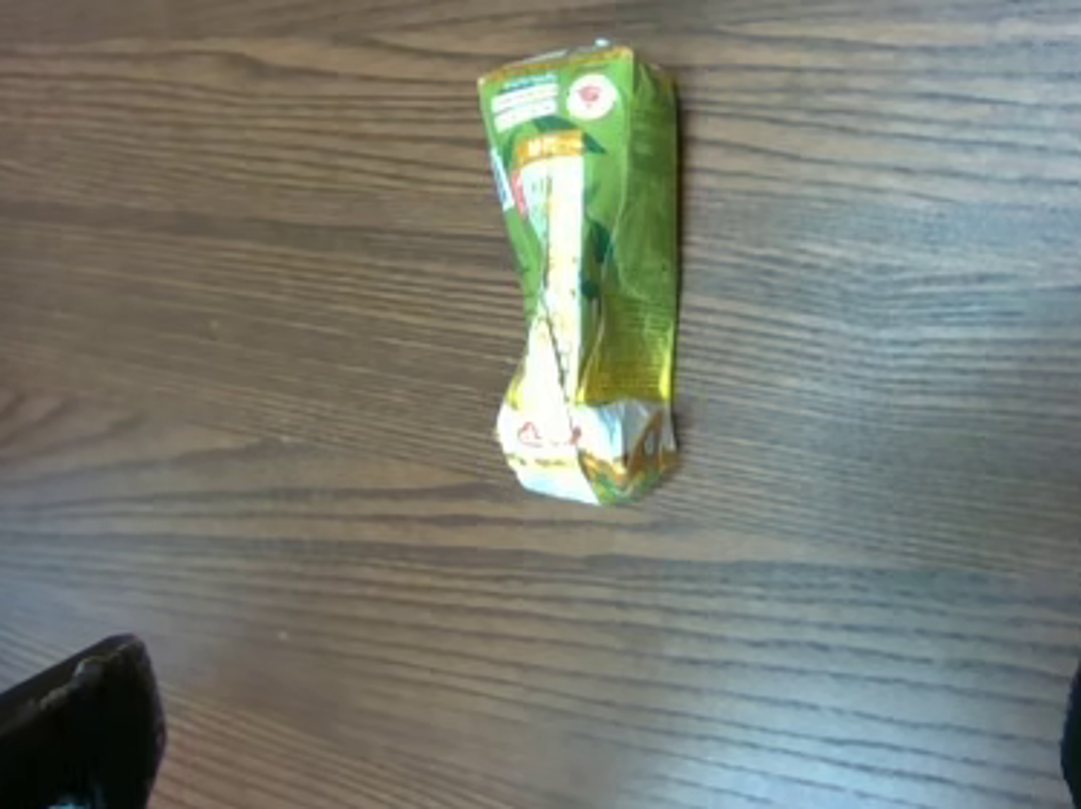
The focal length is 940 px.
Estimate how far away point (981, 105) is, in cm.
27.3
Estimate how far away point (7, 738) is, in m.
0.072
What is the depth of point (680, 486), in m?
0.318
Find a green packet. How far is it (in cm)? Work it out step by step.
Location: (579, 119)
Endpoints: (576, 50), (589, 501)
Size in the image = √((589 − 576)² + (501 − 50)²) = 451 px
Real size ≈ 13.8 cm
Distance = focal length × real size / size in the image = 940 × 13.8 / 451 = 28.8 cm
